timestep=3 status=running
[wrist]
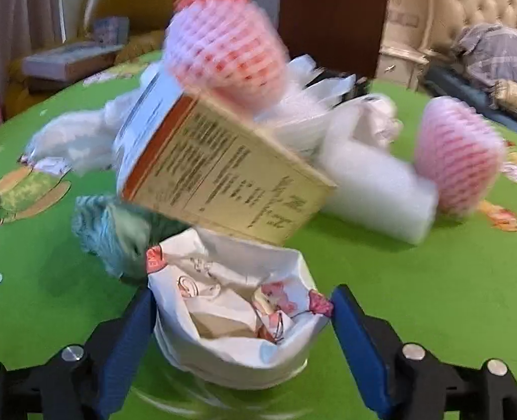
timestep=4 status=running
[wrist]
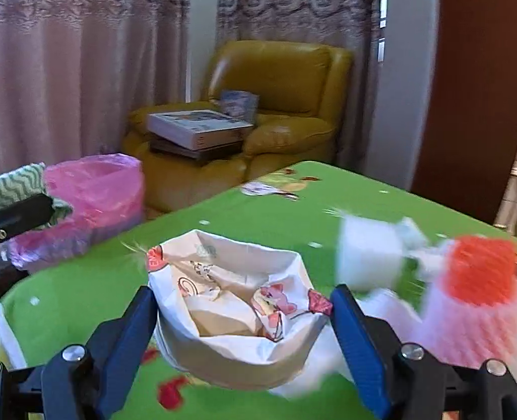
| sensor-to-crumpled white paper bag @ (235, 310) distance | 11.4 cm. |
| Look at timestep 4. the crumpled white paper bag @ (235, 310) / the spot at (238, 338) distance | 1.7 cm. |
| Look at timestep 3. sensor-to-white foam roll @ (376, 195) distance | 17.9 cm. |
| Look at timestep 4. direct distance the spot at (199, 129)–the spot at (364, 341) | 119.5 cm. |
